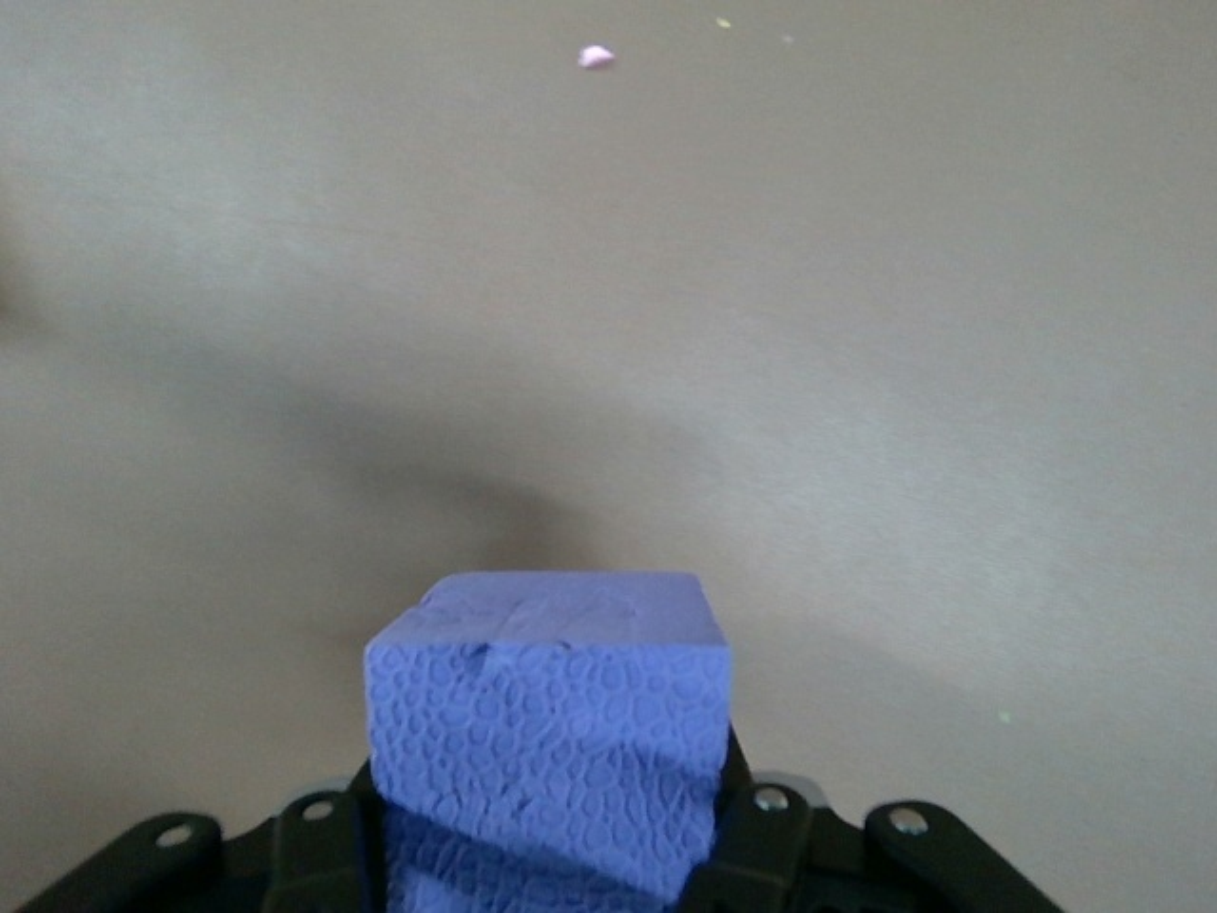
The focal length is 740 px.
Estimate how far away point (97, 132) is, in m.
0.26
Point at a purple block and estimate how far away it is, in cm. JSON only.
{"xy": [546, 708], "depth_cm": 11.0}
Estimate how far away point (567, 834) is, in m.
0.11
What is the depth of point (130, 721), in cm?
26.5
